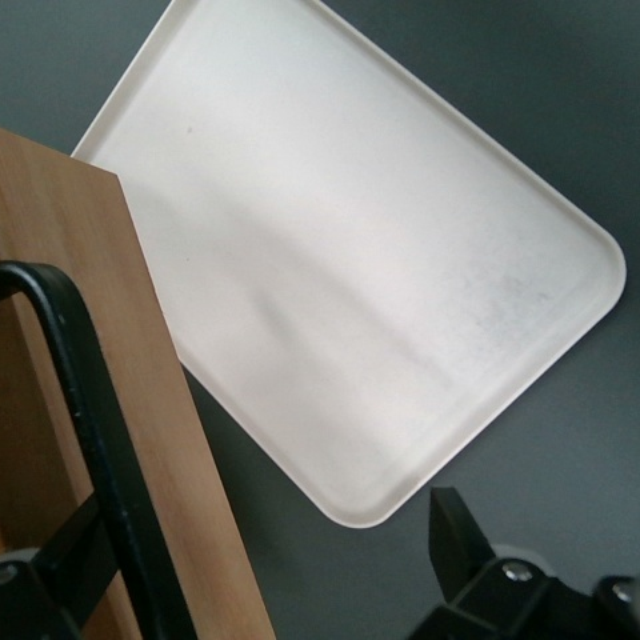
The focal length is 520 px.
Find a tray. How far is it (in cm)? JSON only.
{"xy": [368, 276], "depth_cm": 36.8}
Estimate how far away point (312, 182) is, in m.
0.376
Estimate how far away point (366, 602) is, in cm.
38.6
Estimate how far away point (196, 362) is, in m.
0.413
